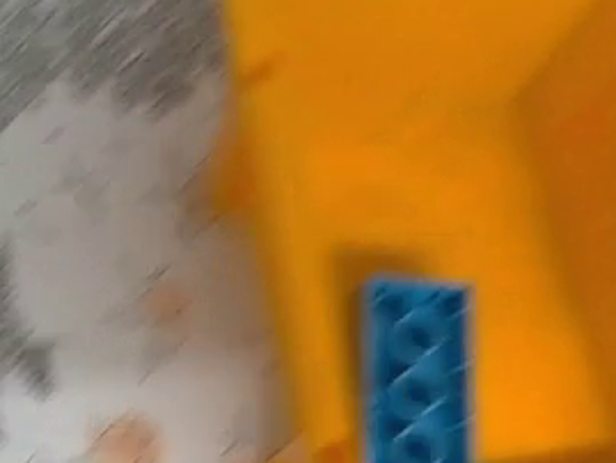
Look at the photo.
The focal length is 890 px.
[request] does the point at (523, 65) sit further than 550 millimeters away from the lens
Yes or no?
[reply] No
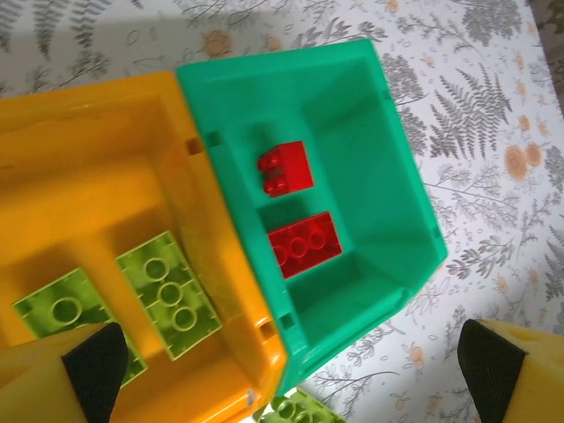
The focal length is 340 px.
[request] does the point at (261, 289) sit further than 70 millimeters away from the lens
Yes or no?
[reply] Yes
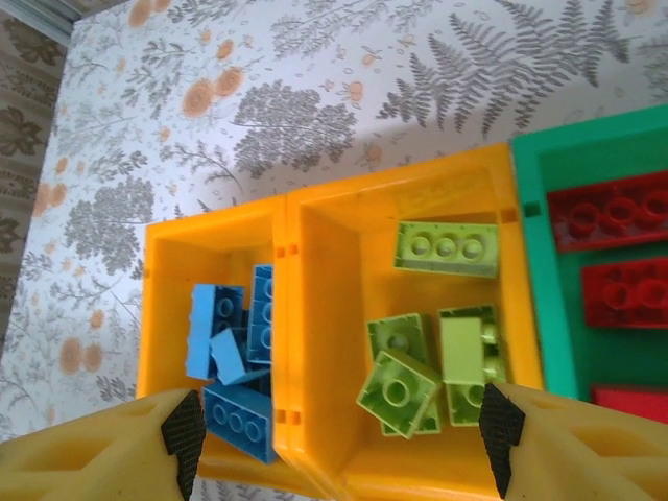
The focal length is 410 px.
[request] does the point at (507, 460) sit further than 40 millimeters away from the lens
Yes or no?
[reply] Yes
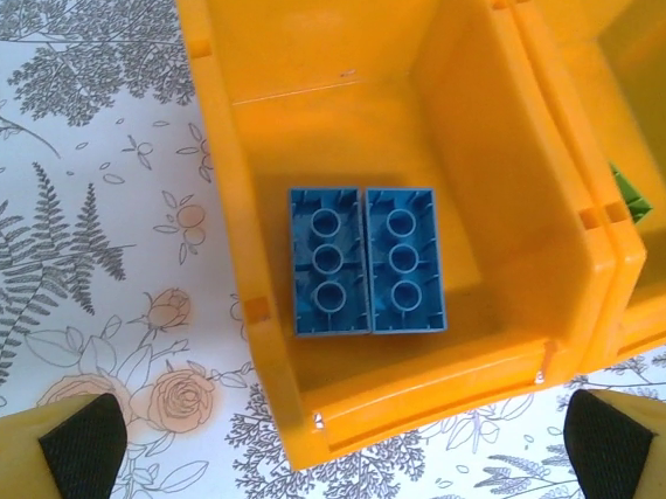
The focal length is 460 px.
[request] does the point at (493, 485) sit further than 400 millimeters away from the lens
Yes or no?
[reply] No
